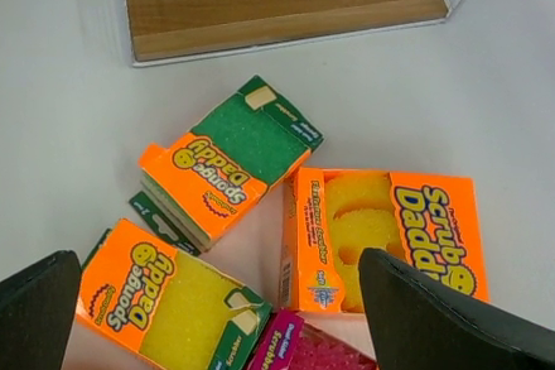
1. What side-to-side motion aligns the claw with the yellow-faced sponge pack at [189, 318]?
1.7 cm left
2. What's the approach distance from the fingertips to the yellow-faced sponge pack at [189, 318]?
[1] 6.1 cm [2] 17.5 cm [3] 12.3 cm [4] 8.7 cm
1
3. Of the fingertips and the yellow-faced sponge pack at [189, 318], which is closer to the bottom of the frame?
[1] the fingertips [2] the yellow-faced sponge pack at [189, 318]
2
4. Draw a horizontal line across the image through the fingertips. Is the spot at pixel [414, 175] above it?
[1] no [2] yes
2
